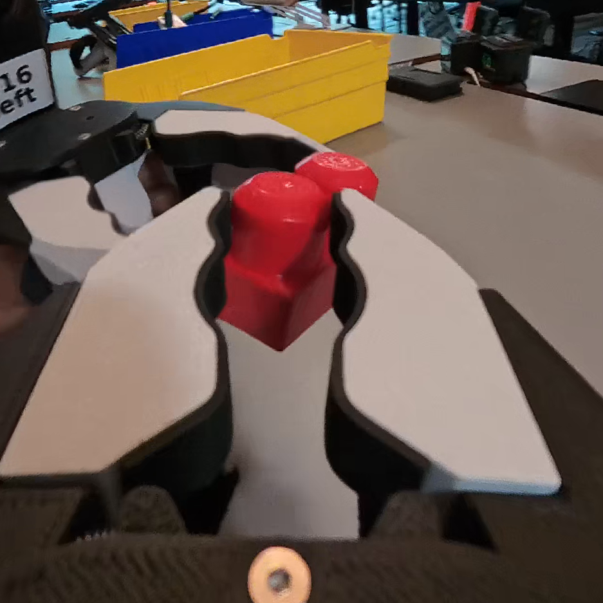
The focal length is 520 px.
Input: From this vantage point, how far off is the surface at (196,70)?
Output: 65.3 centimeters
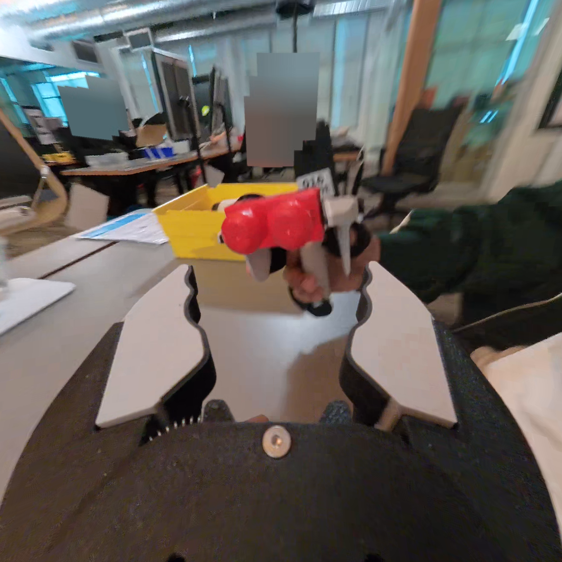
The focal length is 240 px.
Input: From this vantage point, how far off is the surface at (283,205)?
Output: 13.4 centimeters
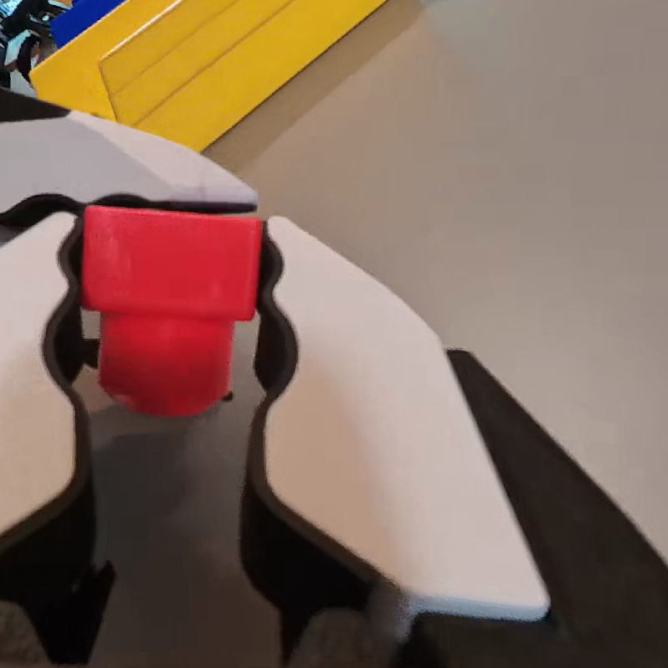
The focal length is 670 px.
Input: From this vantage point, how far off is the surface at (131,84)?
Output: 43.0 centimeters
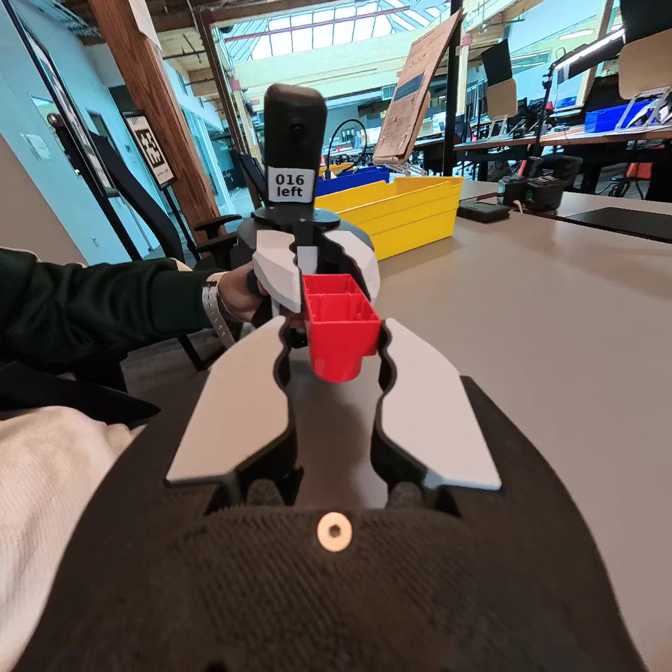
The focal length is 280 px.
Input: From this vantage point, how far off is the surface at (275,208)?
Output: 24.8 centimeters
